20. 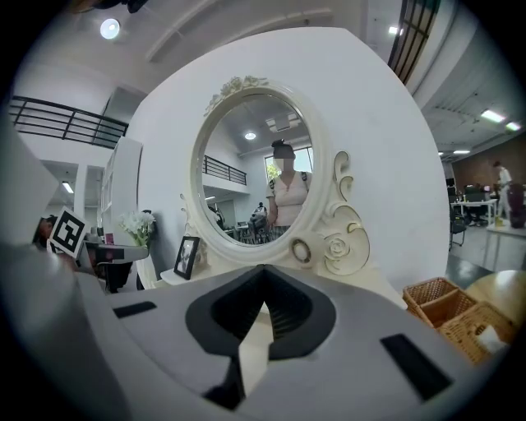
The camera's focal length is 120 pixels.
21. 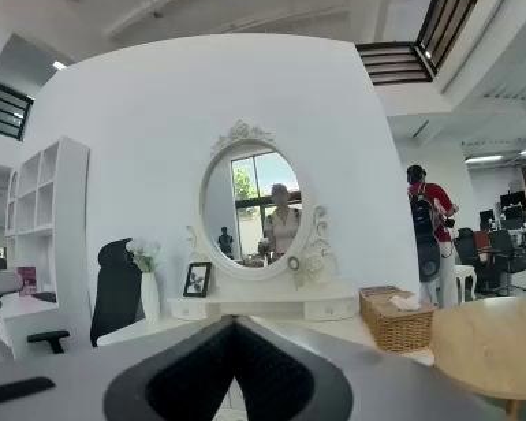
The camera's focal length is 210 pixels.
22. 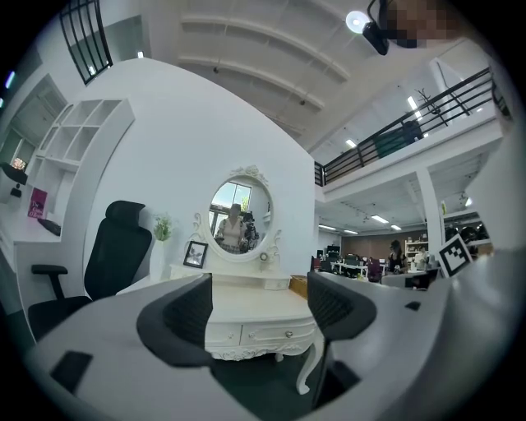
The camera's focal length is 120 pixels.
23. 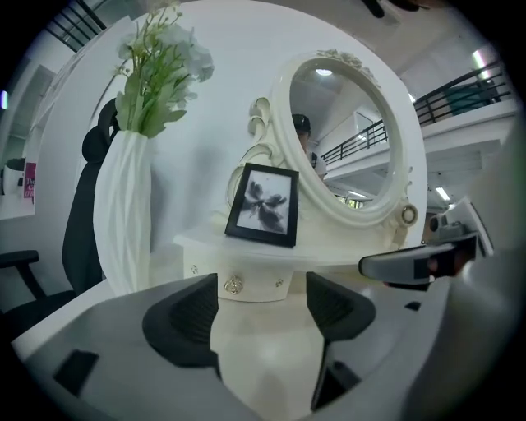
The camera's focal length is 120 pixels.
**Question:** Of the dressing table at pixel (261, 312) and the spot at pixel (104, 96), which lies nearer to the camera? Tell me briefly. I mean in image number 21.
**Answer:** The dressing table at pixel (261, 312) is closest.

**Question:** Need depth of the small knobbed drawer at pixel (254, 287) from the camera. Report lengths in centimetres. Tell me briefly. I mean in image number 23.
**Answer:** 16.4 cm, roughly.

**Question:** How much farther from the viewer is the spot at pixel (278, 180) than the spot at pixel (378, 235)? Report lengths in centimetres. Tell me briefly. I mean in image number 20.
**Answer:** I'd say 13.2 cm.

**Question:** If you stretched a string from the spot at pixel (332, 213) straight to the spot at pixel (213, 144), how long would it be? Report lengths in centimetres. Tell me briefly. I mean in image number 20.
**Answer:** 51.9 cm

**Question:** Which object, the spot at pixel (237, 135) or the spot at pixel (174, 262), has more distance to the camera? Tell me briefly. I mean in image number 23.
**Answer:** The spot at pixel (237, 135) lies farther out.

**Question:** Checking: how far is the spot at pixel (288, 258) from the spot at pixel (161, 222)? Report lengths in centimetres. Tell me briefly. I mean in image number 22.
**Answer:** 87.1 cm or so.

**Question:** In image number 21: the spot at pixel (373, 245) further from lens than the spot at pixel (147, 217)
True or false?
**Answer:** false

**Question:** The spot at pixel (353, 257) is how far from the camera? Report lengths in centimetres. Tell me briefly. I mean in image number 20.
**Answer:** I'd say 24.8 cm.

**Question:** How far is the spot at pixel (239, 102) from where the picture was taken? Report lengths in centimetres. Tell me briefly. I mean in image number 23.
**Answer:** Estimated at 28.7 cm.

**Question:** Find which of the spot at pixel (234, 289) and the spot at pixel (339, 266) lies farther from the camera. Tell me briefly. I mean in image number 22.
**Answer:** It would be the spot at pixel (339, 266).

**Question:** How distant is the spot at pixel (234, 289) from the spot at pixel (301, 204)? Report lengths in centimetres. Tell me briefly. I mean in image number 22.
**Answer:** They're about 85.4 cm apart.

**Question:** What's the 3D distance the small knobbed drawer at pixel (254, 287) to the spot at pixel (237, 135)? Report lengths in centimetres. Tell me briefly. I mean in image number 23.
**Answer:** roughly 34.3 cm

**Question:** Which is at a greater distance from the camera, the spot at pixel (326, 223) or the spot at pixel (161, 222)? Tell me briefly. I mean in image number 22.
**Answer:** The spot at pixel (326, 223) sits farther back.

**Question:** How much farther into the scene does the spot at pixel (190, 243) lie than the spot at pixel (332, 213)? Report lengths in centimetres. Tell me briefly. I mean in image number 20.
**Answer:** Looks like 15.2 cm.

